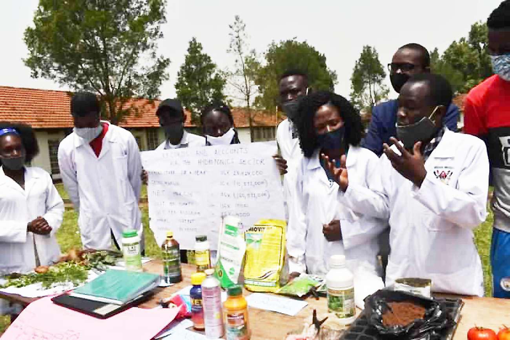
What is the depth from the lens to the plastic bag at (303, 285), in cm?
221.5
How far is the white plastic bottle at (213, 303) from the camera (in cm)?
180.2
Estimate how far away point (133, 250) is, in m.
2.672
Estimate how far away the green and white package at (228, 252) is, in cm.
227.9
